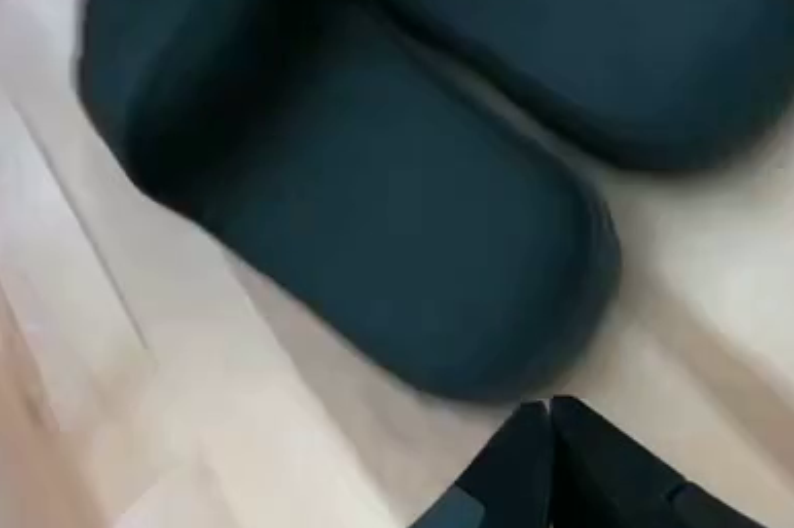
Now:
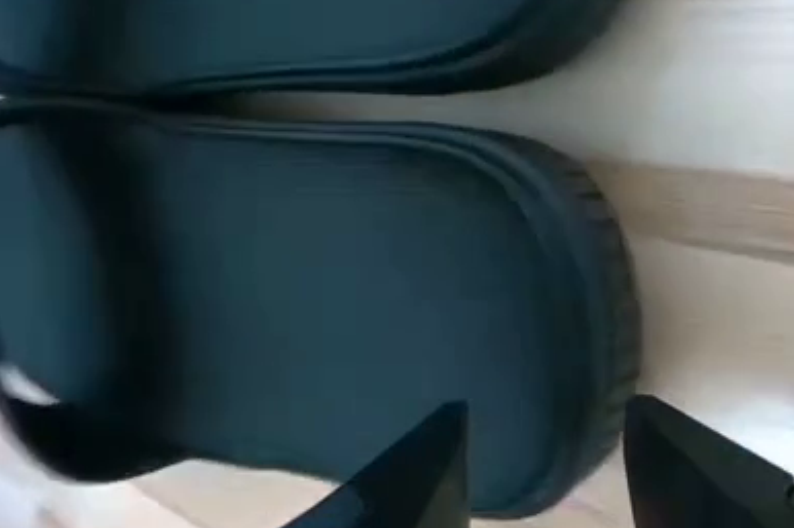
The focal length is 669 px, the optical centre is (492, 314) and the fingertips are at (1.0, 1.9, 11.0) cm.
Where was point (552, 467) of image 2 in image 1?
[457, 392]
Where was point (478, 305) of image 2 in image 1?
[495, 279]
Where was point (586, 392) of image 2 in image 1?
[522, 364]
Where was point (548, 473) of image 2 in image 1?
[451, 394]
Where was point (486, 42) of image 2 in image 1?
[633, 124]
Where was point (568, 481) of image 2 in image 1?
[456, 401]
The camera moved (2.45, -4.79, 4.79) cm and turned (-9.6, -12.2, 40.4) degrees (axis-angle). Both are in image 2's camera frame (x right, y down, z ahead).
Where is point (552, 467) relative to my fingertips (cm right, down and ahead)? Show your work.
Same point in image 1: (457, 392)
Lens distortion: small
Without the rotation = (457, 392) rotated by (9.6, 12.2, -40.4) degrees = (610, 244)
Parallax in y = 244 - 467 = -223 px
Pixels from centre = 244 - 314 = -70 px
Depth = (focal length * move down - pixels from centre * move ahead) / parallax = (669 * (-4.79) - (-70) * 4.79) / (-223) = (-3204.51 - (-335.3)) / (-223) = -2869.21 / (-223) = 12.9 cm
Right of the camera = (x - centre x) * depth / focal length = (552 - 492) * 12.9 / 669 = 1.2 cm
Down from the camera = (y - centre y) * depth / focal length = (467 - 314) * 12.9 / 669 = 3.0 cm
Offset = (right, down, depth) - fingertips = (1.2, 3.0, 12.9) - (1.0, 1.9, 11.0) = (0.2, 1.1, 1.9) cm
If I closed now, would that point be between the fingertips? maybe
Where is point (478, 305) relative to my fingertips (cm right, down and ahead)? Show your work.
Same point in image 1: (495, 279)
Lens distortion: small
Without the rotation = (495, 279) rotated by (9.6, 12.2, -40.4) degrees = (566, 129)
Parallax in y = 129 - 305 = -176 px
Pixels from centre = 129 - 314 = -185 px
Depth = (focal length * move down - pixels from centre * move ahead) / parallax = (669 * (-4.79) - (-185) * 4.79) / (-176) = (-3204.51 - (-886.15)) / (-176) = -2318.36 / (-176) = 13.2 cm
Right of the camera = (x - centre x) * depth / focal length = (478 - 492) * 13.2 / 669 = -0.3 cm
Down from the camera = (y - centre y) * depth / focal length = (305 - 314) * 13.2 / 669 = -0.2 cm
Offset = (right, down, depth) - fingertips = (-0.3, -0.2, 13.2) - (1.0, 1.9, 11.0) = (-1.3, -2.1, 2.2) cm
If I closed now, would that point be between the fingertips? no
